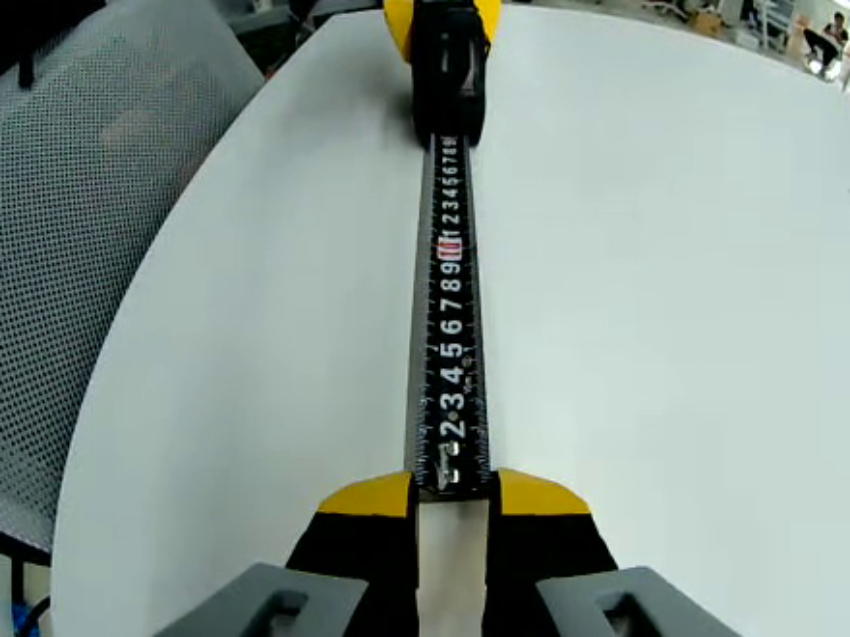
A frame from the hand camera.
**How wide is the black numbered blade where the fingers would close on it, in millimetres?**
24 mm.

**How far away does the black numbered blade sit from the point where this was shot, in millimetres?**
117 mm.

